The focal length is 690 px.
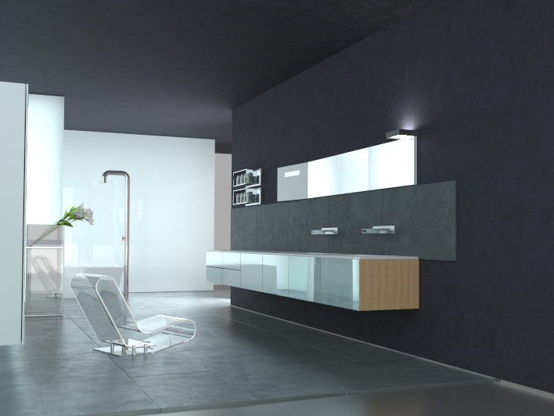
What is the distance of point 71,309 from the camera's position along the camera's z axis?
12393 mm

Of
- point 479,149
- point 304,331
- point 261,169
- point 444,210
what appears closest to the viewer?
point 479,149

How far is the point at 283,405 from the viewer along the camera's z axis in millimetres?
5318

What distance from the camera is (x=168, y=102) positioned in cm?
1286

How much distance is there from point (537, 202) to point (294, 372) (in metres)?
2.69

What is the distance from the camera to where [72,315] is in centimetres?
1150

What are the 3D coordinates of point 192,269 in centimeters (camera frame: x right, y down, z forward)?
(-208, 150, 1704)

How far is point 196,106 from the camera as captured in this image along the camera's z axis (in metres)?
13.3

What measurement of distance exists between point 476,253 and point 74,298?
33.9ft

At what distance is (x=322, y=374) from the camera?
6.45 meters

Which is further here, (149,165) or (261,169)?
(149,165)

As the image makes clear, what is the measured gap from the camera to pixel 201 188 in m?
17.2

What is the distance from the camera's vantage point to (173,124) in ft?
50.1

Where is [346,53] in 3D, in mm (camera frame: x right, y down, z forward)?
(914, -2031, 9163)

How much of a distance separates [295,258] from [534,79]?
3816 millimetres

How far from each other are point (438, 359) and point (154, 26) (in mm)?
5001

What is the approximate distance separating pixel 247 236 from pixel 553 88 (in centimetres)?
750

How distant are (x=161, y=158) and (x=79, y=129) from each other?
2.01m

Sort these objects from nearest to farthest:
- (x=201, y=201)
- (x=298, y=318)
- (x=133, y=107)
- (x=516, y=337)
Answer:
(x=516, y=337) → (x=298, y=318) → (x=133, y=107) → (x=201, y=201)

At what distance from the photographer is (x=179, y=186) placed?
17015 millimetres

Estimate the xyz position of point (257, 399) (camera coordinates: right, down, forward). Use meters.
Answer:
(-0.15, 1.50, 5.44)

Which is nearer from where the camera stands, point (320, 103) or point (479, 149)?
point (479, 149)

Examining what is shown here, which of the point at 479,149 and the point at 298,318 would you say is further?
the point at 298,318
